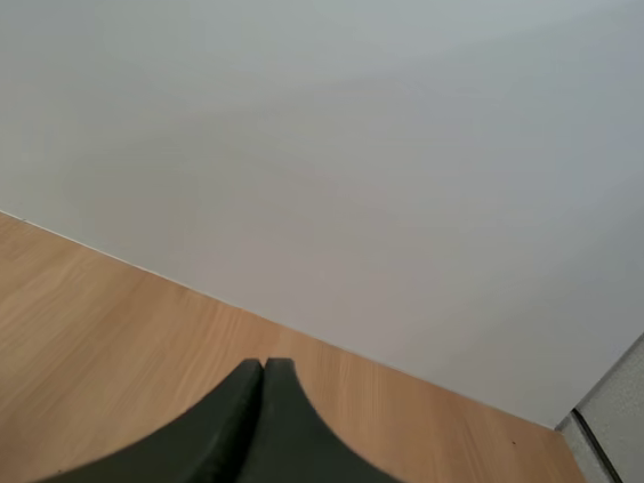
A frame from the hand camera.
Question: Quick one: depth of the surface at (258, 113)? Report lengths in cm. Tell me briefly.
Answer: Around 45.7 centimetres.

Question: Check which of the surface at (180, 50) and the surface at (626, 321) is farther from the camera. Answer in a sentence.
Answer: I think the surface at (626, 321).

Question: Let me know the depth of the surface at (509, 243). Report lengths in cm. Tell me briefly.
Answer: Roughly 49.8 centimetres from the viewpoint.

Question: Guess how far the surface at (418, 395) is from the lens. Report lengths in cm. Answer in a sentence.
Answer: It's about 54.9 centimetres away.

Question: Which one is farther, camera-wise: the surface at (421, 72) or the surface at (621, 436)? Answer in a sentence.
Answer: The farther one is the surface at (621, 436).

